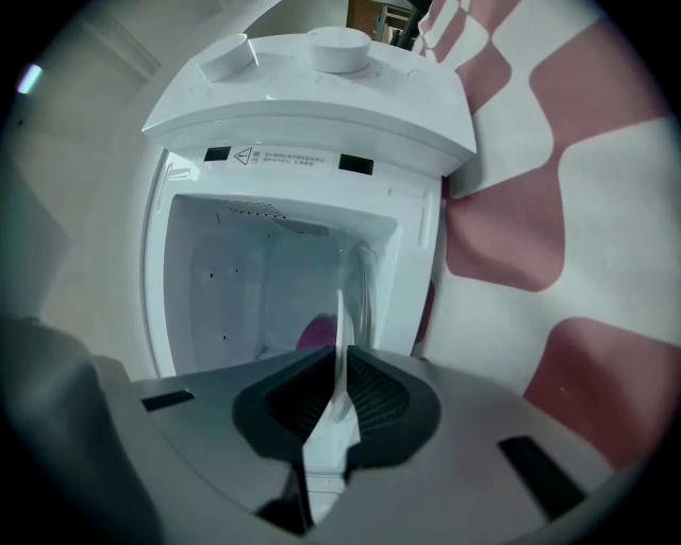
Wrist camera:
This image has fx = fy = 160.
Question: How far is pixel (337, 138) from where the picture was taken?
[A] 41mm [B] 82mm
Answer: B

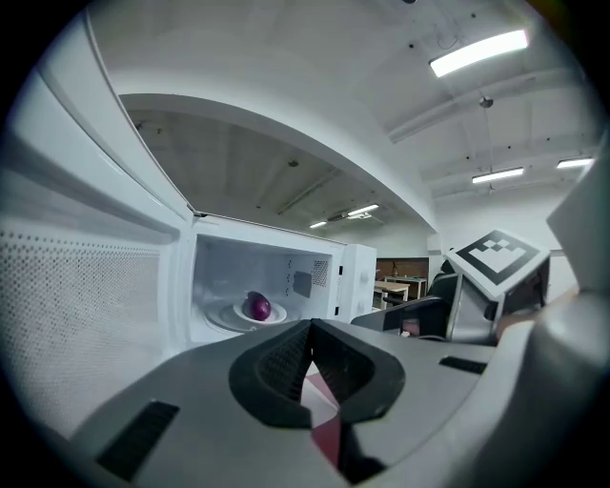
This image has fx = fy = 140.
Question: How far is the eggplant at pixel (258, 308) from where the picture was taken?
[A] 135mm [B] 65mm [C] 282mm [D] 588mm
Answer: C

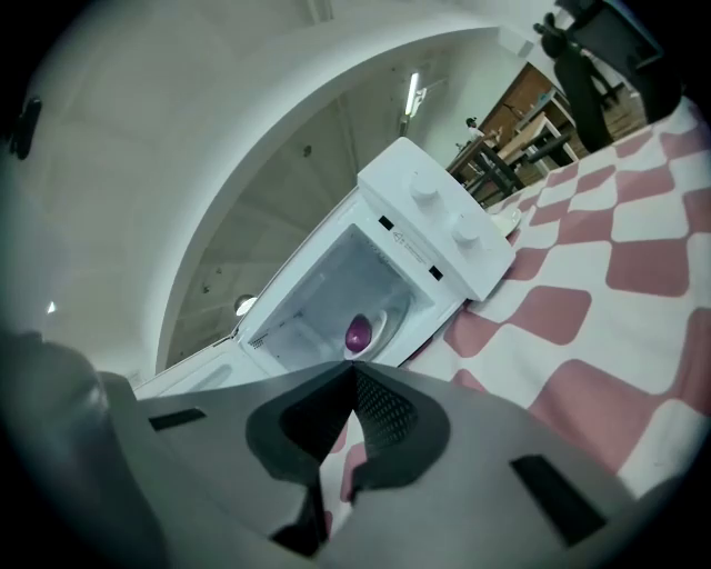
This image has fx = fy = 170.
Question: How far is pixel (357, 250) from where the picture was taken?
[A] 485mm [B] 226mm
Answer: A

